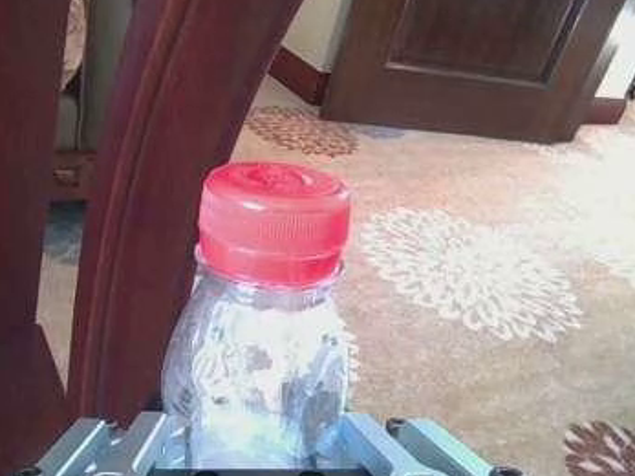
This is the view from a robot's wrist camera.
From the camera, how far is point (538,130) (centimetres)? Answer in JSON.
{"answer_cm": 228}
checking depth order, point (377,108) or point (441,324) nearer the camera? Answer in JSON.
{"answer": "point (441,324)"}
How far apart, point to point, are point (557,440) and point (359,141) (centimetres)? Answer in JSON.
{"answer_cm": 100}
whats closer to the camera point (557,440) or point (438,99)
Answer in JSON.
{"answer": "point (557,440)"}
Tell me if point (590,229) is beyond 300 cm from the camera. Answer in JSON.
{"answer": false}
